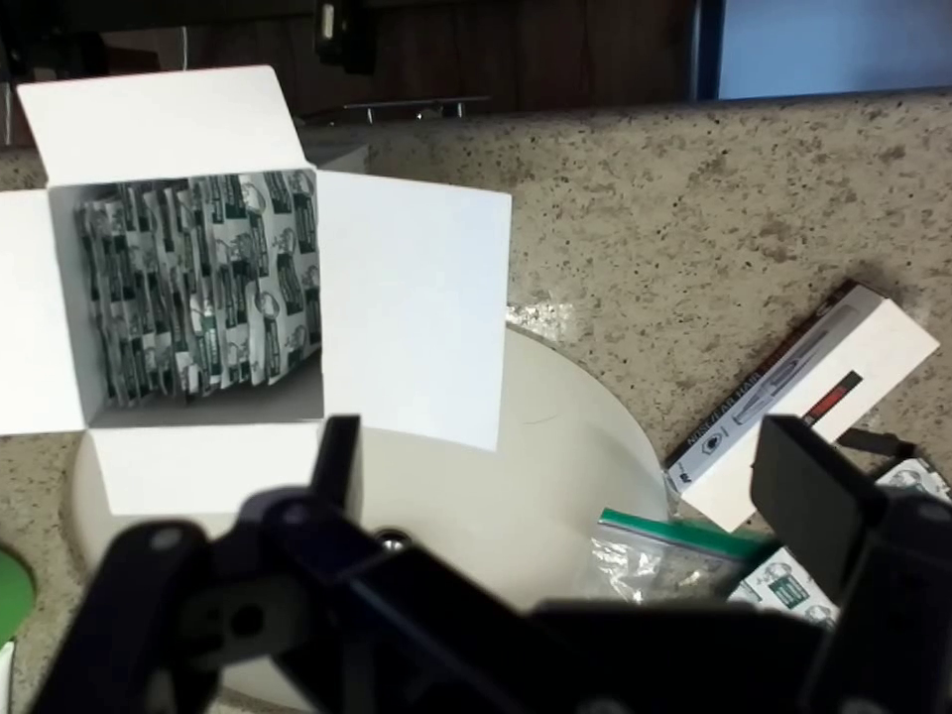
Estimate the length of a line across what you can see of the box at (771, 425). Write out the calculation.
Actual span ≈ 15.5 cm
Edge pixels: (689, 503), (899, 307)
Apparent span = √((899 - 689)² + (503 - 307)²) = 287 px
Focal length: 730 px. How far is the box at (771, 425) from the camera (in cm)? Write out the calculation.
Depth = focal length × actual span / apparent span = 730 × 15.5 / 287 = 39.4 cm
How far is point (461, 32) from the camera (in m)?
1.19
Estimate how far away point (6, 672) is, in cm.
54.0
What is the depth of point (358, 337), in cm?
26.8
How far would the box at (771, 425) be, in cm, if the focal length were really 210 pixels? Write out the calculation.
Depth = focal length × actual span / apparent span = 210 × 15.5 / 287 = 11.3 cm
